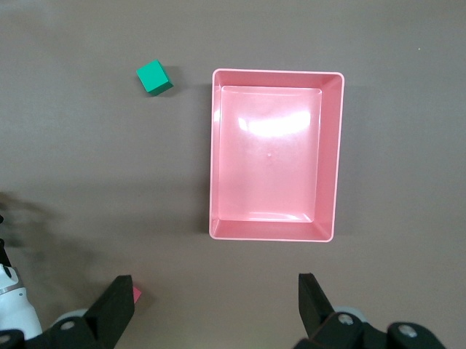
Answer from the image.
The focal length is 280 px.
If the gripper is at the image centre, which way, left or right, must it move in the image to get away from the green cube at x=156, y=81?
Answer: right
I want a half-size crop that excludes the green cube at x=156, y=81. Which half do I discard, right or left?
Answer: left
